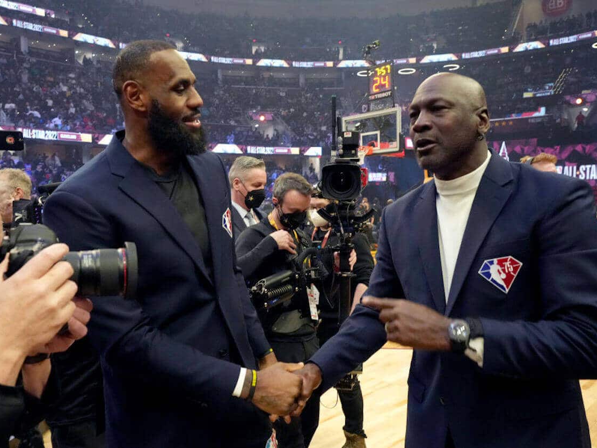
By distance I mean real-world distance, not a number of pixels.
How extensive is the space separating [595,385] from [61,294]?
5058 mm

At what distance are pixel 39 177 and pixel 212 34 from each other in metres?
15.7

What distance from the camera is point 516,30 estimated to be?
26203 millimetres

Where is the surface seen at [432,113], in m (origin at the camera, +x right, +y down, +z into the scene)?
(0.46, -0.38, 1.59)

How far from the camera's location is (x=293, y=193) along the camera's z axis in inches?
111

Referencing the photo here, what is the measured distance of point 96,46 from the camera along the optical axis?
23295mm

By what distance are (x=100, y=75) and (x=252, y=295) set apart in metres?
23.5

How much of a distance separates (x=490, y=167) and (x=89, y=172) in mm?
1297

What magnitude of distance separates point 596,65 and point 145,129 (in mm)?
25343

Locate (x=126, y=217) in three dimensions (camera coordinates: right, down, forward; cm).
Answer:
(-53, -2, 140)

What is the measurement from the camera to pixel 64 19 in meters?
22.4

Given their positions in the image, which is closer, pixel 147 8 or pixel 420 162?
pixel 420 162

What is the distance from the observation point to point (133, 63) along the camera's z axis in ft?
5.21

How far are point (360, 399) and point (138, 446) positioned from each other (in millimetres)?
2117

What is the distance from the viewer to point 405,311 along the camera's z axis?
4.39ft

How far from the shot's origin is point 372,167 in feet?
78.5

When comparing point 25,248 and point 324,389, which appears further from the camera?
point 324,389

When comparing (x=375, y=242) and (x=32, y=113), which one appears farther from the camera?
(x=32, y=113)

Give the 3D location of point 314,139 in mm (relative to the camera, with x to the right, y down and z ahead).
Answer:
(889, -4773, 26099)

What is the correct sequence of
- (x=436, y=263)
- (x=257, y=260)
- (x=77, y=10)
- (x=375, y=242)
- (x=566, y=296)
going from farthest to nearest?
(x=77, y=10)
(x=375, y=242)
(x=257, y=260)
(x=436, y=263)
(x=566, y=296)

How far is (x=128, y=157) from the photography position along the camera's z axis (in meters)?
1.53

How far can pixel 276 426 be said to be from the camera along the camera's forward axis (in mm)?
2613

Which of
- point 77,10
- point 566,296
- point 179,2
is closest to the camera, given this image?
point 566,296
